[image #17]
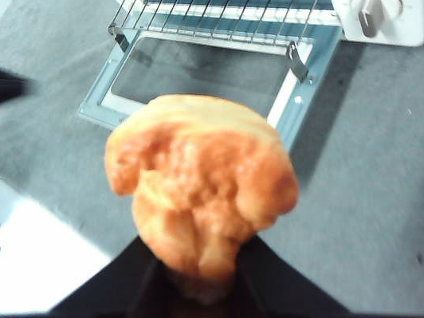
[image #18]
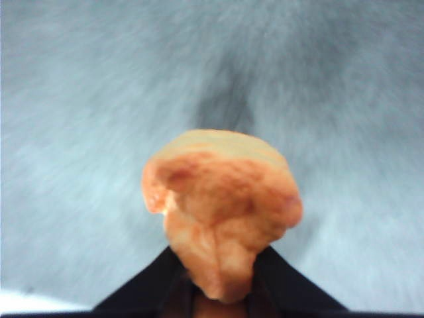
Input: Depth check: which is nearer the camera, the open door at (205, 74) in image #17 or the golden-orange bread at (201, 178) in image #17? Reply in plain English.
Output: Of the two, the open door at (205, 74) in image #17 and the golden-orange bread at (201, 178) in image #17, the one nearest the camera is the golden-orange bread.
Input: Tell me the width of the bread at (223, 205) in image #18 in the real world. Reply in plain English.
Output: To fit around the bread at (223, 205) in image #18, the fingers should spread 1.7 inches.
